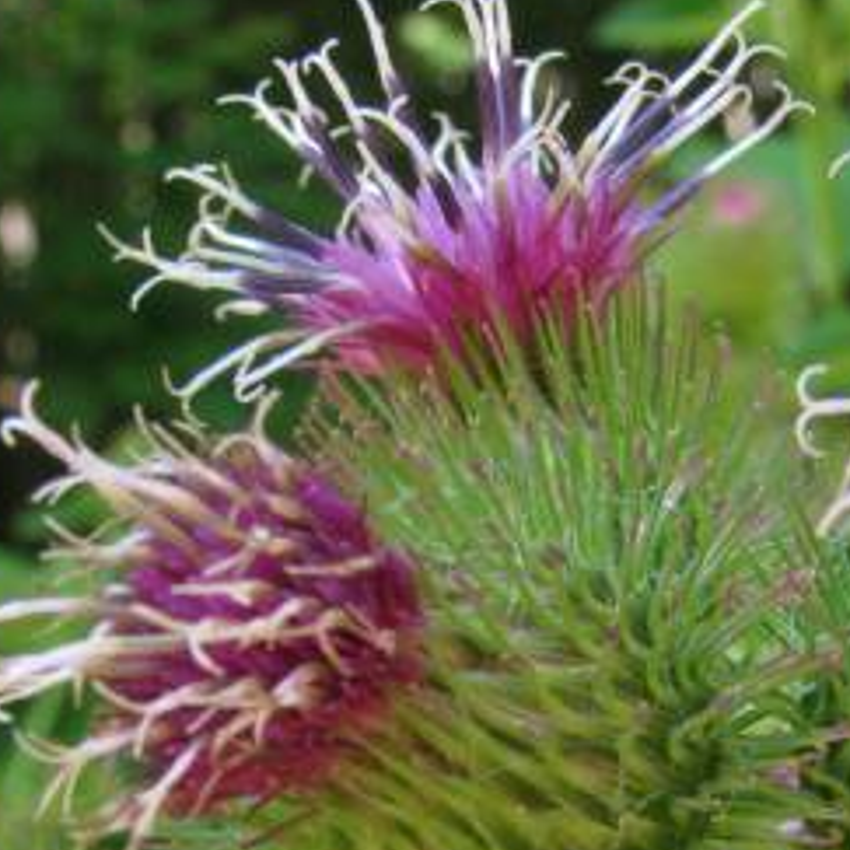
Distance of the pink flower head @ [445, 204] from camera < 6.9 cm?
Nope.
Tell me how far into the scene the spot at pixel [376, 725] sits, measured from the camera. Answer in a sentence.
By my estimate, the spot at pixel [376, 725] is 11.3 cm from the camera.
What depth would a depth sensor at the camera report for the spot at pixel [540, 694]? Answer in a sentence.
The z-distance from the camera to the spot at pixel [540, 694] is 11.4 cm.
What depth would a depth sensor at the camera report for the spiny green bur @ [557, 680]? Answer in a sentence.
The z-distance from the camera to the spiny green bur @ [557, 680] is 11.5 cm.
